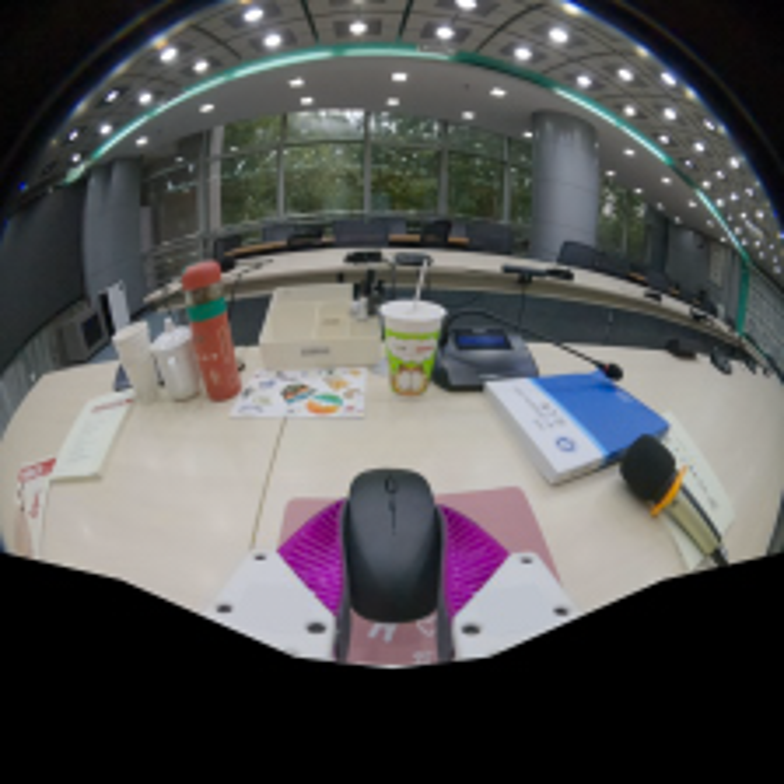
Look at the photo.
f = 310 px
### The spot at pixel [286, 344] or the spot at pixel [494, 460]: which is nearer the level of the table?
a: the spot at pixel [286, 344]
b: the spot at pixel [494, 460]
b

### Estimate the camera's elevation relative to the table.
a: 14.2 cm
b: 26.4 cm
b

